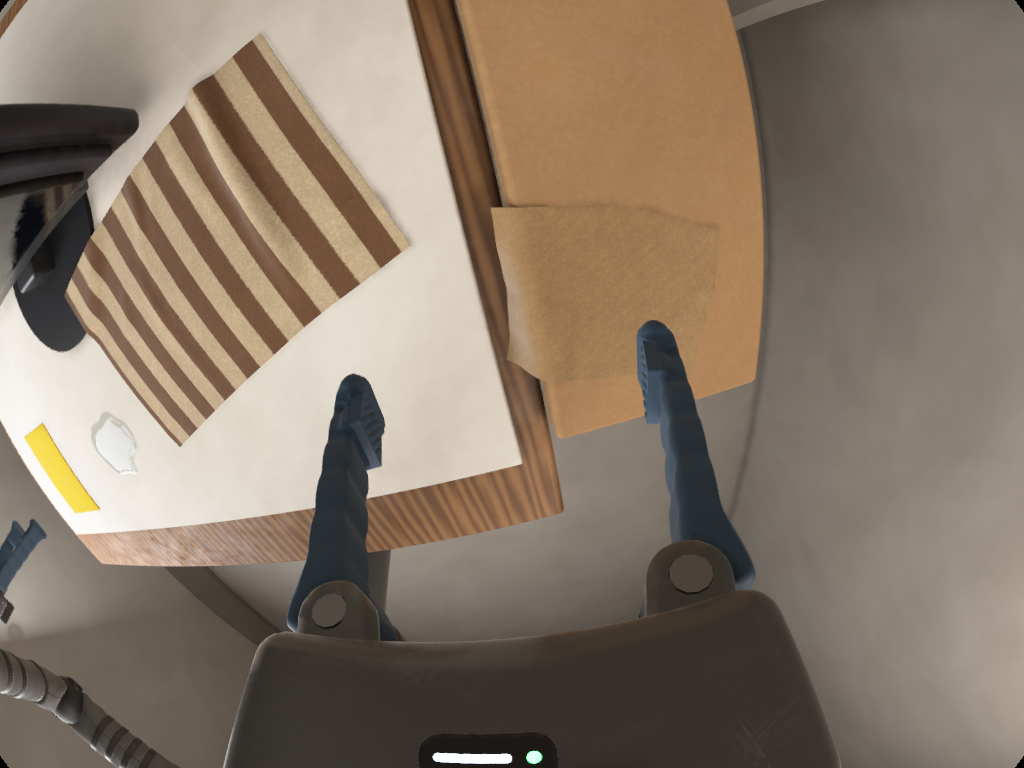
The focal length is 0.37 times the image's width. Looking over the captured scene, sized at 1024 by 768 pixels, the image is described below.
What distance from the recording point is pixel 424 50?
237 mm

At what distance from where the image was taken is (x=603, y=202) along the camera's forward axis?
28.4cm

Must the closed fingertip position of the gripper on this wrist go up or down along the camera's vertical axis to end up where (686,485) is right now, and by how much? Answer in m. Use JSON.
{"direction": "down", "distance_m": 0.029}

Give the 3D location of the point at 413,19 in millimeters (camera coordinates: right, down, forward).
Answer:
(-87, -321, 218)

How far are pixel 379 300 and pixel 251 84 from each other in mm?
257

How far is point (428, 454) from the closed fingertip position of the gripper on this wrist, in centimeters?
27.8

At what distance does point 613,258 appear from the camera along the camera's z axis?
12.12 inches

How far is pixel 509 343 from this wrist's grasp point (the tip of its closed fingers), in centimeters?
20.8

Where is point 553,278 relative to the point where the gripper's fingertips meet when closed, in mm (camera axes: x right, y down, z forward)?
(39, -84, 132)

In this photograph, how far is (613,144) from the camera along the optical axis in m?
0.261

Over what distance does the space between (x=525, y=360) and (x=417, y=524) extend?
28.8cm

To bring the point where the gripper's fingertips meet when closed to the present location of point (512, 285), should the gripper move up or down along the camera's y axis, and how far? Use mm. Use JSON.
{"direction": "up", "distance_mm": 82}

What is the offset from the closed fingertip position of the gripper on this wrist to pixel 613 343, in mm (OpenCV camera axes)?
(99, -34, 170)

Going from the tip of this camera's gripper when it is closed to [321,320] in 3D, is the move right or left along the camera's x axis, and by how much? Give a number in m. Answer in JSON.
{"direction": "left", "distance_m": 0.180}

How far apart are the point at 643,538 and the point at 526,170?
193.0 cm

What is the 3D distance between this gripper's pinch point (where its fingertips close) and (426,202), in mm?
209

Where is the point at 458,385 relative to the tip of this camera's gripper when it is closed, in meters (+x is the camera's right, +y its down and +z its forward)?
(-0.051, 0.005, 0.212)

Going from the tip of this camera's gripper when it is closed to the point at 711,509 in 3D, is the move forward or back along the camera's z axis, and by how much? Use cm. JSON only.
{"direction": "back", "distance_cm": 9.9}

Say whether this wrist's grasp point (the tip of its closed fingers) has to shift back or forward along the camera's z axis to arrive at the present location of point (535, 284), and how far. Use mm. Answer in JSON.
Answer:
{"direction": "forward", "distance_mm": 131}

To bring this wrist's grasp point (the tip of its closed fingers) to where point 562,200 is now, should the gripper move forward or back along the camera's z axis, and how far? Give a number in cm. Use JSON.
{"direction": "forward", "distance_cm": 10.4}
